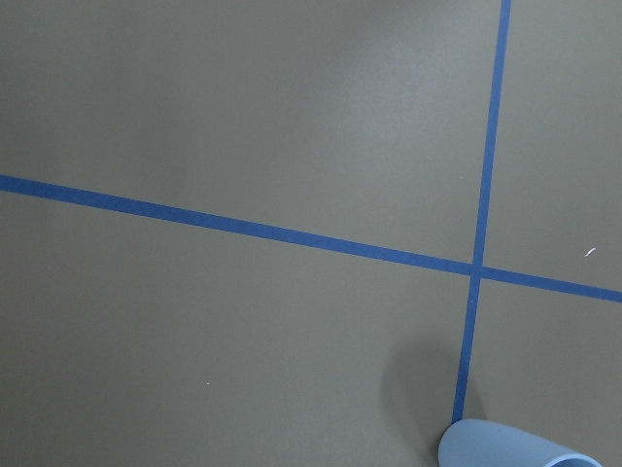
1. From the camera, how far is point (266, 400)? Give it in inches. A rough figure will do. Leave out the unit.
13
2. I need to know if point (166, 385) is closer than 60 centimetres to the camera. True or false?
True.
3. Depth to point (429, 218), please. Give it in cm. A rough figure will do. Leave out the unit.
37
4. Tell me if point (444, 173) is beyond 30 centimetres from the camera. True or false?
True.
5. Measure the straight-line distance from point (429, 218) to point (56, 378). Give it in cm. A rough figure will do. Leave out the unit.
29
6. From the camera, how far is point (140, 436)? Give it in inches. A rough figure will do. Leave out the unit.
12
